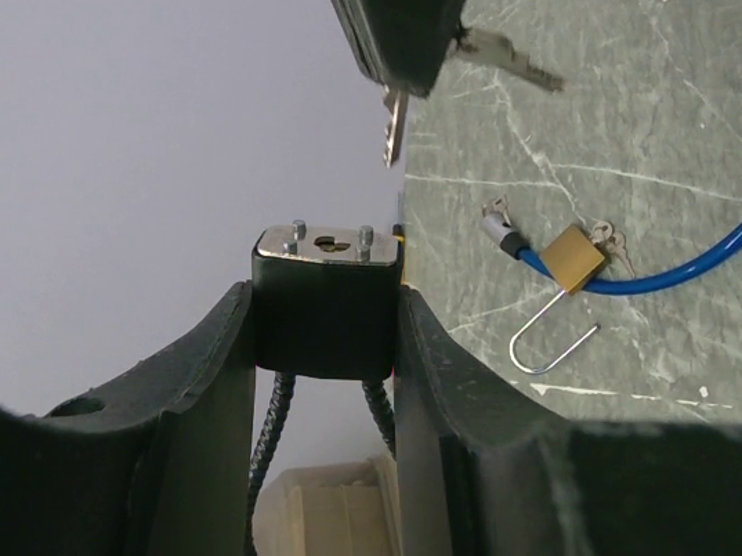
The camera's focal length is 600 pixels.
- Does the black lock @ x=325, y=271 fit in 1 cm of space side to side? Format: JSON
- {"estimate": false}
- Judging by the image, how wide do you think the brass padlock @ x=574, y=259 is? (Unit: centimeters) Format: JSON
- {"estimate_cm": 4.5}
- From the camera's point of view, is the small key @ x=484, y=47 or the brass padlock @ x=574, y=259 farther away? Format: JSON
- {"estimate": "brass padlock"}
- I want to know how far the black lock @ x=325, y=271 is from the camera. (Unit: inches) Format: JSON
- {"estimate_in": 5.1}
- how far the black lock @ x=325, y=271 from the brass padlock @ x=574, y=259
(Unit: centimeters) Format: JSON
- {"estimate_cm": 45.2}
